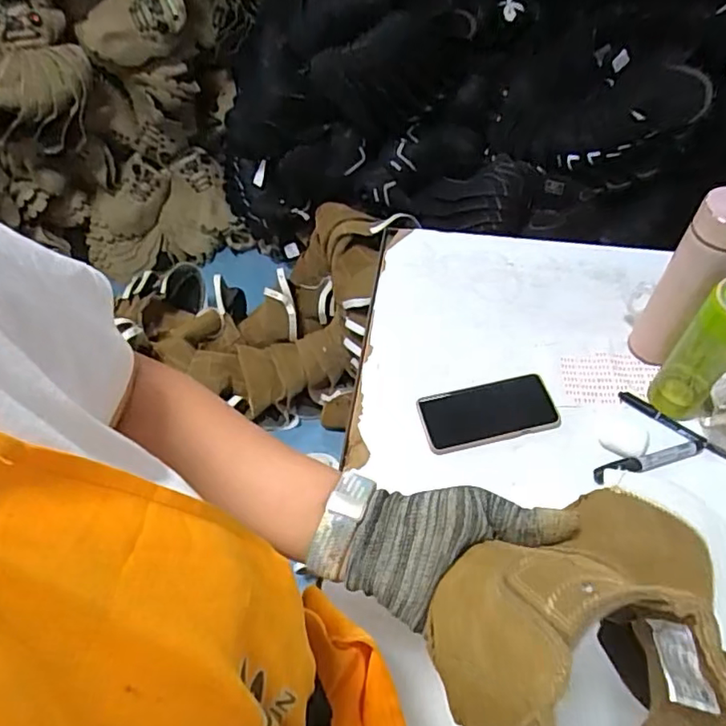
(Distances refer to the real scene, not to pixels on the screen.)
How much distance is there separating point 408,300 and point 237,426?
0.511m

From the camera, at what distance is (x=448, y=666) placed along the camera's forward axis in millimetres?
319

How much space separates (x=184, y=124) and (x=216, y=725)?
198.8 centimetres

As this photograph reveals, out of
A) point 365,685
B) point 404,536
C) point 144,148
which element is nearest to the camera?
point 404,536

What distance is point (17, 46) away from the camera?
1723 millimetres

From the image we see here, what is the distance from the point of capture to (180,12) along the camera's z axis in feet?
5.596

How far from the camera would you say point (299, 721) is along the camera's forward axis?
28.4 cm

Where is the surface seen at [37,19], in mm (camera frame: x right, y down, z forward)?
(-888, -936, 1701)

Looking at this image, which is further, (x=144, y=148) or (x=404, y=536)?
(x=144, y=148)

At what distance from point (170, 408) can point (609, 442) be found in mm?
516

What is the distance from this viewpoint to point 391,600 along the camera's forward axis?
345 millimetres

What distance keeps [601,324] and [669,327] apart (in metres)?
0.108

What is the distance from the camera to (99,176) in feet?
6.651

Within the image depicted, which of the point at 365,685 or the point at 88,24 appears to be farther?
the point at 88,24

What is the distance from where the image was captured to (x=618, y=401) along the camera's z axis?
728 mm

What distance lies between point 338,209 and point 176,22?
67.8 centimetres

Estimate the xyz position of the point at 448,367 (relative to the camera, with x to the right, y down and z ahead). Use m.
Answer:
(0.118, 0.008, 0.804)

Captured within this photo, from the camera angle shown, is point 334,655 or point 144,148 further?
point 144,148

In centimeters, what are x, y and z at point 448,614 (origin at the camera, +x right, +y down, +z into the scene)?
(4.9, 14.4, 32.7)

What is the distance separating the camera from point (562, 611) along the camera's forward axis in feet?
0.814

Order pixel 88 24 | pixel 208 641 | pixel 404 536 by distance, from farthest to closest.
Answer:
pixel 88 24
pixel 404 536
pixel 208 641

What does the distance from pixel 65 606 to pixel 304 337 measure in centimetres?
155.9

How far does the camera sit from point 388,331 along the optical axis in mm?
827
